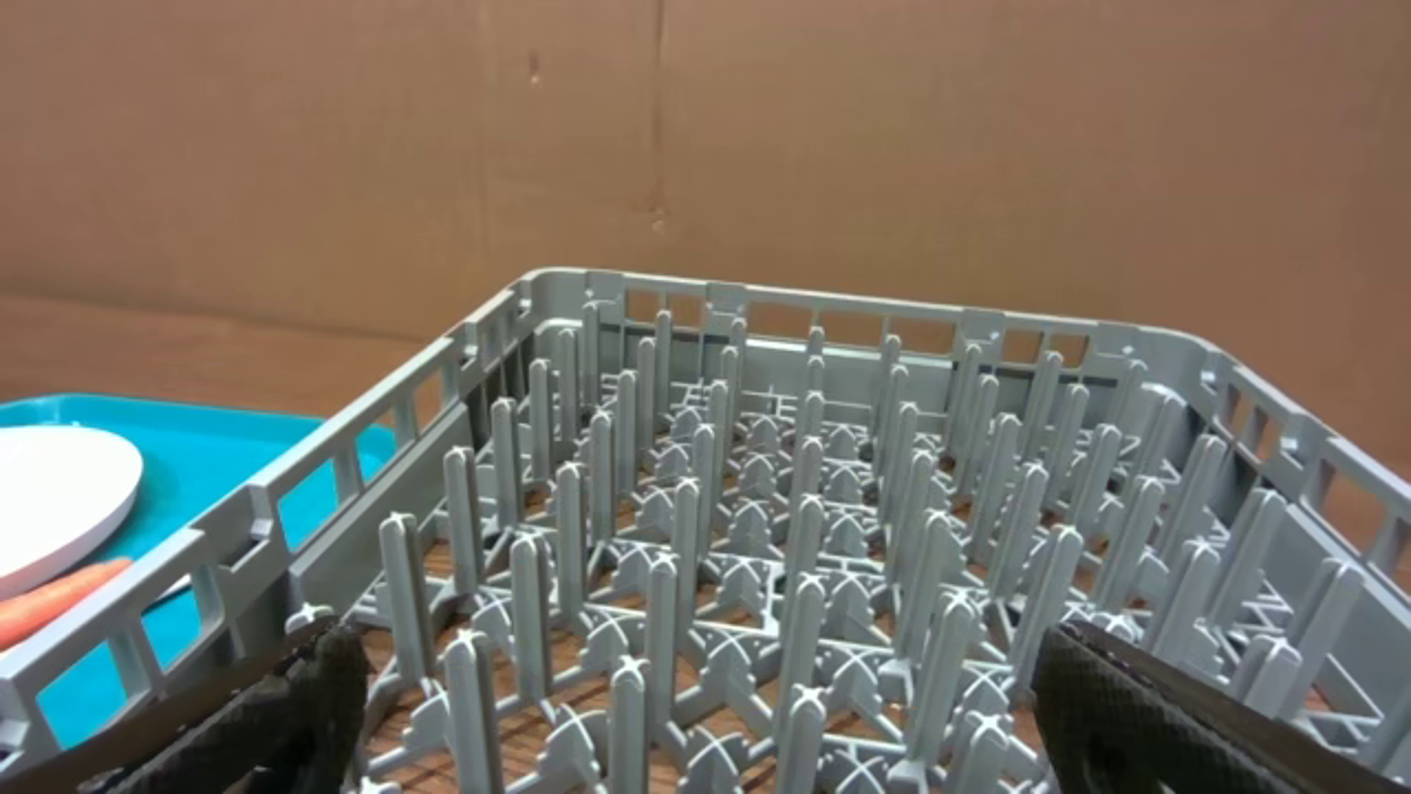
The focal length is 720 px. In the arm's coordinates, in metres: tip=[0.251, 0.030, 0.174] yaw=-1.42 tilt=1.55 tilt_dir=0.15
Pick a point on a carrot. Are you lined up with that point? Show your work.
Carrot: at (47, 598)
Where the gripper would land, going straight down: below the image
Offset right in the image ≈ -0.283 m
Offset up in the image ≈ 0.174 m
Image right, in the arm's axes = (cos(yaw), sin(yaw)) = (cos(-1.42), sin(-1.42)) = (0.150, -0.989)
Image up, in the arm's axes = (-sin(yaw), cos(yaw)) = (0.989, 0.150)
Move = offset right × image right + offset up × image up = -0.283 × (0.150, -0.989) + 0.174 × (0.989, 0.150) = (0.130, 0.306) m
New position = tip + move = (0.251, 0.030) + (0.130, 0.306) = (0.381, 0.336) m
Length of the move = √(0.130² + 0.306²) = 0.332 m
Lined up (within 0.02 m)? 0.332 ≥ 0.02, so no
